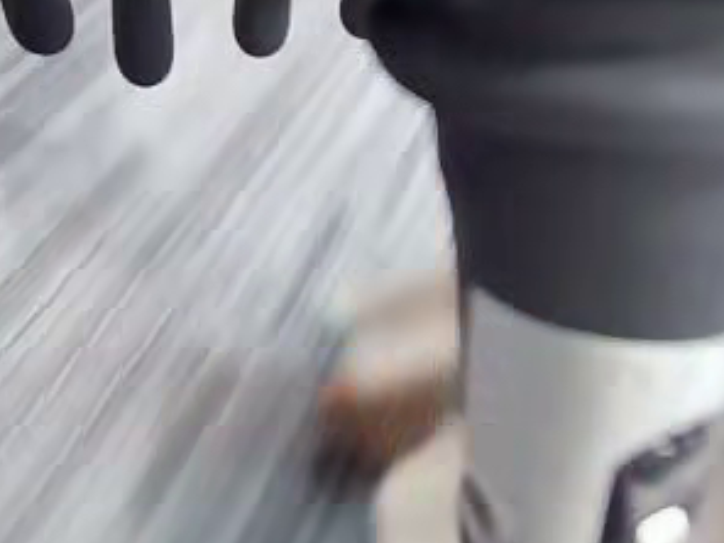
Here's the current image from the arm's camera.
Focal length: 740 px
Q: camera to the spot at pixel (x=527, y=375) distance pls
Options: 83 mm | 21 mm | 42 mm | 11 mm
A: 83 mm
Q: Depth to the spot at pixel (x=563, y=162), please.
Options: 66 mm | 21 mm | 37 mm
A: 66 mm
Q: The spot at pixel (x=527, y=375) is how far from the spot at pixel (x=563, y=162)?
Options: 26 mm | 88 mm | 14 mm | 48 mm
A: 26 mm
